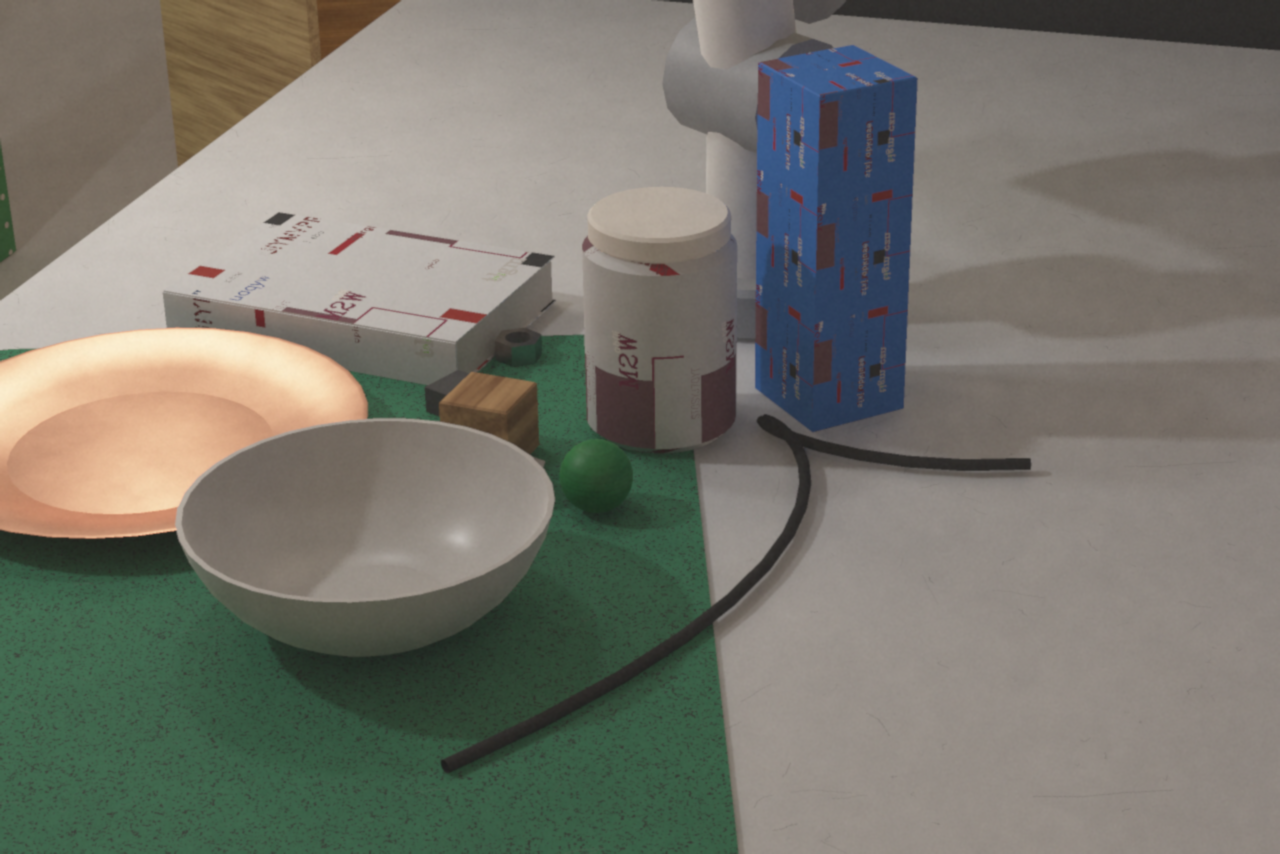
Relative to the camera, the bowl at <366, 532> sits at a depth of 1.25 m.
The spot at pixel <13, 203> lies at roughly 3.35 m from the camera.
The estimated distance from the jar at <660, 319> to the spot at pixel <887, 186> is 0.15 m.
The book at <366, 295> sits 1.47 m from the camera.
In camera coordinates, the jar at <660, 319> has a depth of 1.30 m.
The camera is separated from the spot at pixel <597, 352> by 1.33 m.
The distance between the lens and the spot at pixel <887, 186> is 1.32 m.
